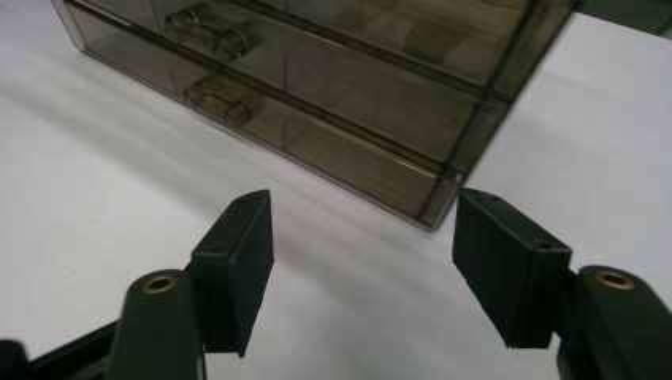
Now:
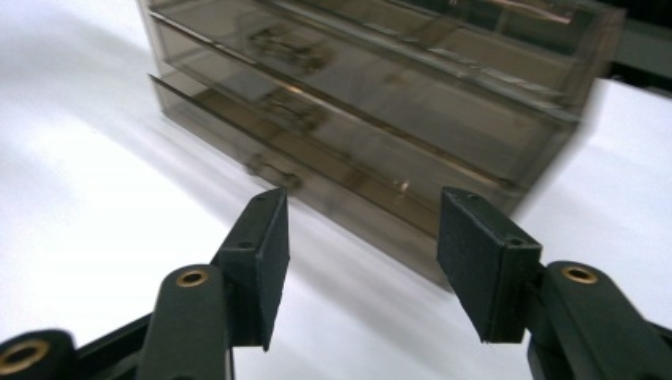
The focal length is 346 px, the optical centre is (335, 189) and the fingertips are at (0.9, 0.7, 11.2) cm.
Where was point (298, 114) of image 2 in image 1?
[222, 35]
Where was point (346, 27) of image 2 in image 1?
out of view
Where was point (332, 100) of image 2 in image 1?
[268, 12]
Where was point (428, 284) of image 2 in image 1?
[405, 221]
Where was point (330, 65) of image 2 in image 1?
out of view
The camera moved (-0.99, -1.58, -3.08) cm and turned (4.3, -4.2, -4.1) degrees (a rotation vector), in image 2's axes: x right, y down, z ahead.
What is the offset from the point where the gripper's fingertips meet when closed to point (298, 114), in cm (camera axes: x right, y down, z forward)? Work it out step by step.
In image 1: (222, 35)
Lens distortion: small
With the camera's turn undone = (222, 35) rotated by (-4.3, 4.2, 4.1) degrees = (262, 61)
Disparity in y = 61 - 114 = -53 px
Pixels from centre = 61 - 189 = -128 px
Depth = (focal length · move down - pixels from centre · move ahead) / disparity = (346 · (-1.58) - (-128) · (-3.08)) / (-53) = (-546.68 - 394.24) / (-53) = -940.92 / (-53) = 17.8 cm
Right of the camera = (x - centre x) · depth / focal length = (298 - 335) · 17.8 / 346 = -1.9 cm
Down from the camera = (y - centre y) · depth / focal length = (114 - 189) · 17.8 / 346 = -3.9 cm
Offset = (right, down, depth) - fingertips = (-1.9, -3.9, 17.8) - (0.9, 0.7, 11.2) = (-2.8, -4.6, 6.6) cm
Between the fingers? no
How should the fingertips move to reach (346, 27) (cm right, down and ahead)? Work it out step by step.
In image 1: out of view, so can't triangulate
Estimated depth ≈ 13.5 cm
Right of the camera = (x - centre x) · depth / focal length = (346 - 335) · 13.5 / 346 = 0.4 cm
Down from the camera = (y - centre y) · depth / focal length = (27 - 189) · 13.5 / 346 = -6.3 cm
Offset = (right, down, depth) - fingertips = (0.4, -6.3, 13.5) - (0.9, 0.7, 11.2) = (-0.5, -7.0, 2.3) cm
Between the fingers? no
